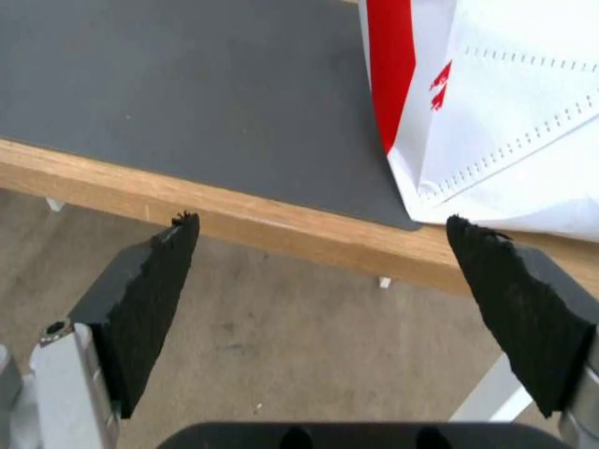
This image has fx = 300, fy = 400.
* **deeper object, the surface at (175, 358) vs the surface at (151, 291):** surface at (175, 358)
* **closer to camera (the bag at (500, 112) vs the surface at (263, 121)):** bag at (500, 112)
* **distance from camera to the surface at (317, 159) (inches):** 10.8
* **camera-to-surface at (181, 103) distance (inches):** 11.4
